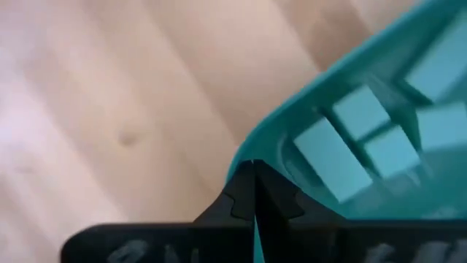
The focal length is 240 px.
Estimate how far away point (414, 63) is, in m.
0.165
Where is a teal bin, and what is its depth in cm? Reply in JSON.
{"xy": [362, 139], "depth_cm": 17.1}
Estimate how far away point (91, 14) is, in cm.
21.0
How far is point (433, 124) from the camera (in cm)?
16.1
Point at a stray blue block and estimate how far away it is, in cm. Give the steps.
Position in the image: (441, 119)
Edge pixels: (440, 105), (447, 147)
Apparent span = √((447 - 440)² + (147 - 105)²) = 43 px
Real span ≈ 3.0 cm
Depth = focal length · real span / apparent span = 240 · 3.0 / 43 = 16.7 cm
